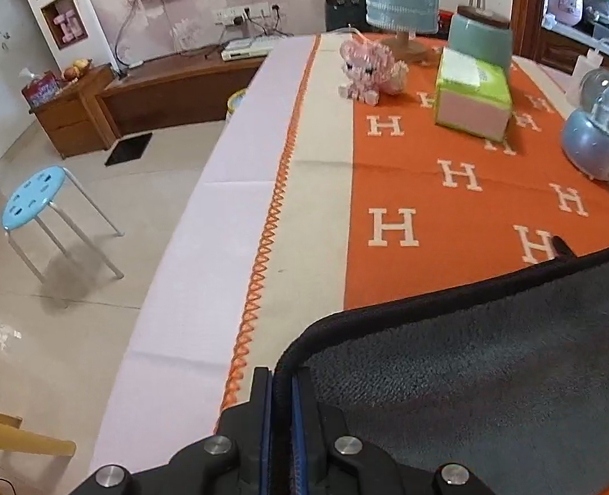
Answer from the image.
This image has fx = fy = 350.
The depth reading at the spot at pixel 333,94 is 475 millimetres.
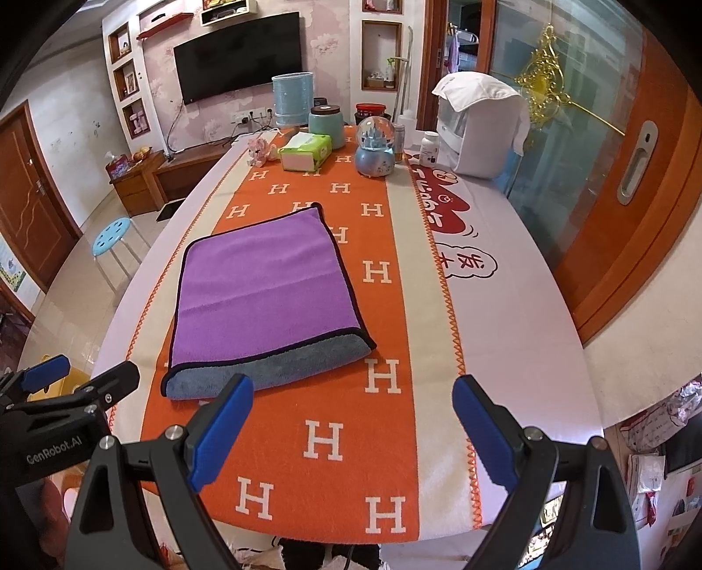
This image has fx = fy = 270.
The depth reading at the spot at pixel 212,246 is 465 millimetres.
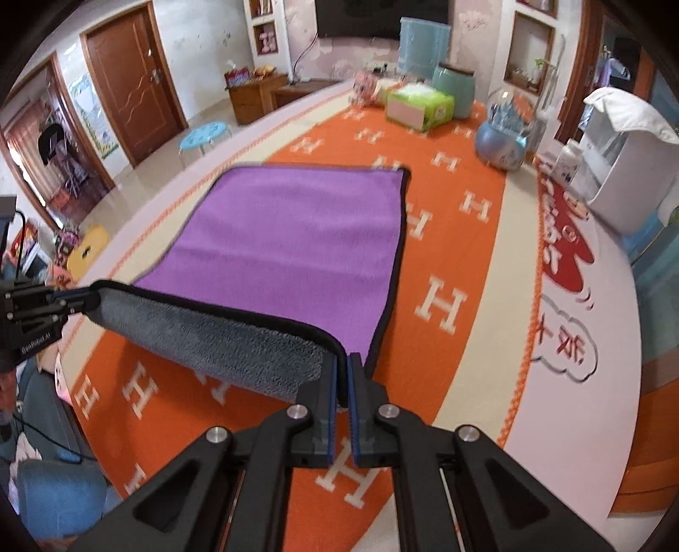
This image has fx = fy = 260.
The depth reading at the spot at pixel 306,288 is 250 millimetres.
